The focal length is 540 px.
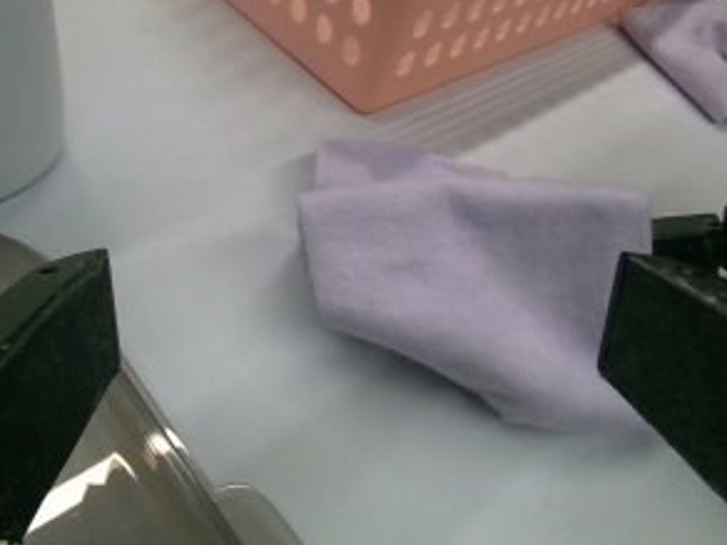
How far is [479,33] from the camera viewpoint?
221 mm

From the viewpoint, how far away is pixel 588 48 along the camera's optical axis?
0.937ft

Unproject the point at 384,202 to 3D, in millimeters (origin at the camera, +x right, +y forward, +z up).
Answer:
(5, 135, 17)

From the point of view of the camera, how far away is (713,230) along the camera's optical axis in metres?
0.146

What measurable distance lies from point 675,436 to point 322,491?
0.236 ft

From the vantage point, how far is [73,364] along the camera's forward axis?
77 mm

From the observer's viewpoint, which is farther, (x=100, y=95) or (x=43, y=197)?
(x=100, y=95)

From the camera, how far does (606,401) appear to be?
0.130 metres

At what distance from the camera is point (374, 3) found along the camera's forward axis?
175 mm

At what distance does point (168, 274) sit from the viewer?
14.4 centimetres

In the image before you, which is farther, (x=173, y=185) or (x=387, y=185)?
(x=173, y=185)

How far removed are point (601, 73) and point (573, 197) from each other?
0.173 metres

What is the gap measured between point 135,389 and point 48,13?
0.305 feet

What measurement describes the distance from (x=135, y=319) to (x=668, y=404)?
0.115 m

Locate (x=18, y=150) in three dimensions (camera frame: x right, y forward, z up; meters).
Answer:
(-0.092, 0.134, 0.033)

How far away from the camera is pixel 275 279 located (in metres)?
0.153

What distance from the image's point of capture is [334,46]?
196 millimetres

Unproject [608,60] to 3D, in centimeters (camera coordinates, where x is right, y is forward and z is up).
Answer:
(12.2, 28.4, 10.6)

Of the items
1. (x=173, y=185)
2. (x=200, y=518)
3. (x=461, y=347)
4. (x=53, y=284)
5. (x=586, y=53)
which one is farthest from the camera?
(x=586, y=53)

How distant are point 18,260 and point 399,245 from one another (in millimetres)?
97

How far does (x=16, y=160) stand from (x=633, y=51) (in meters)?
0.296

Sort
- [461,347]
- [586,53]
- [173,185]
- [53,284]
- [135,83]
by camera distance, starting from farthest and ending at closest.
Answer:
[586,53] → [135,83] → [173,185] → [461,347] → [53,284]

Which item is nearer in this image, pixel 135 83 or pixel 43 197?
pixel 43 197
